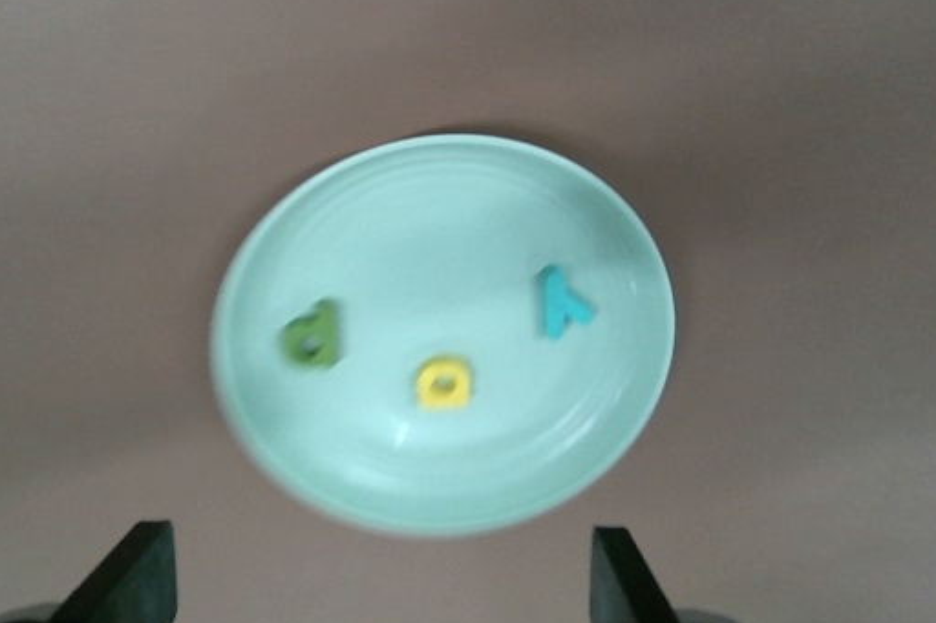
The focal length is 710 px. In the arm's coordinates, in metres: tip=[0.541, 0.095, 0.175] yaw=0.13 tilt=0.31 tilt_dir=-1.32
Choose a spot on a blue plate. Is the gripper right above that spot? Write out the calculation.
Blue plate: at (445, 318)
Where the gripper would land: (392, 268)
Offset right in the image ≈ 0.023 m
Offset up in the image ≈ -0.026 m
Image right, in the arm's axes = (cos(yaw), sin(yaw)) = (cos(0.13), sin(0.13)) = (0.992, 0.130)
Image up, in the arm's axes = (-sin(yaw), cos(yaw)) = (-0.130, 0.992)
Move = offset right * image right + offset up * image up = 0.023 * (0.992, 0.130) + (-0.026) * (-0.130, 0.992) = (0.026, -0.023) m
New position = tip + move = (0.541, 0.095) + (0.026, -0.023) = (0.567, 0.072) m
Length of the move = sqrt(0.026^2 + (-0.023)^2) = 0.035 m
Lined up (within 0.02 m)? 0.035 >= 0.02, so no
